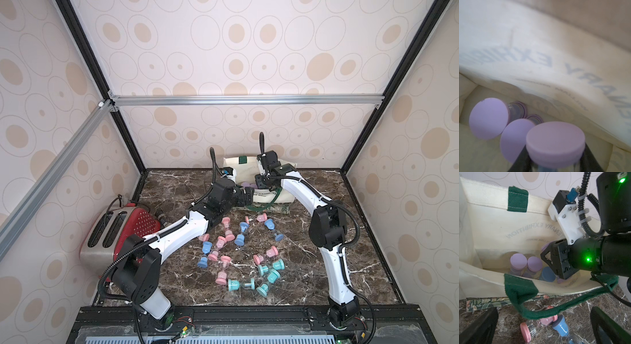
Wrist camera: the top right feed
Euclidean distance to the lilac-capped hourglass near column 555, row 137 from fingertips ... 3 cm.
